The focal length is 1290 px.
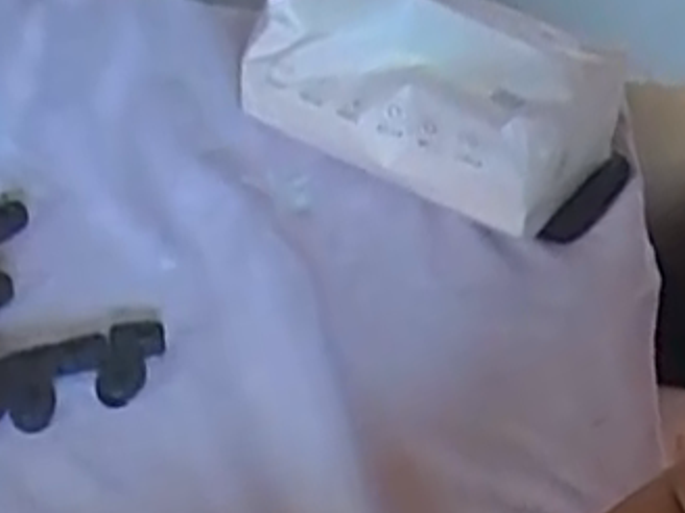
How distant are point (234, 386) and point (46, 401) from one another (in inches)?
2.78

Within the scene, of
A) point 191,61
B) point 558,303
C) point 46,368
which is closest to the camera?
point 46,368

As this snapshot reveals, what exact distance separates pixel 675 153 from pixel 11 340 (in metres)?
0.735

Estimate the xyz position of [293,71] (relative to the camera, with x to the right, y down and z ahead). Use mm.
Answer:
(-23, -85, 594)

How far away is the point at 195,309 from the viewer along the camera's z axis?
528 mm

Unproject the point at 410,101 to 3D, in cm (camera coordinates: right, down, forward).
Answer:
(3.0, -6.9, 57.2)

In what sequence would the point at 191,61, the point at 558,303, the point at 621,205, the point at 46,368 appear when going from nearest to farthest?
the point at 46,368 → the point at 558,303 → the point at 621,205 → the point at 191,61

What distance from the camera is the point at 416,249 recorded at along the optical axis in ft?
1.848

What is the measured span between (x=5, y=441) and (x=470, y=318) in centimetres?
19.3

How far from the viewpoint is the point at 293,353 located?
50.4 cm

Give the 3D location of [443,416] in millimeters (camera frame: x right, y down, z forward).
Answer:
(39, 61, 495)

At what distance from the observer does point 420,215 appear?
0.574 metres

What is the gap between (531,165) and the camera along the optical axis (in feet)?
1.783

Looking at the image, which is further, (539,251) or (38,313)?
(539,251)

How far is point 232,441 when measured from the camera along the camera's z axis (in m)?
0.475

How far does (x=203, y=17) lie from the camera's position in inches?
27.55

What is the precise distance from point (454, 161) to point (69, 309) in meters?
0.177

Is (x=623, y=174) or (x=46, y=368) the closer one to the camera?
(x=46, y=368)

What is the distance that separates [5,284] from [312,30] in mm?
180

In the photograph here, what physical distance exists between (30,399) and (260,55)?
0.667ft

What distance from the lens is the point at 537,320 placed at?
1.774 feet

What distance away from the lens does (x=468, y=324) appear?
1.754 ft

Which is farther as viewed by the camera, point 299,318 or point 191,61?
point 191,61
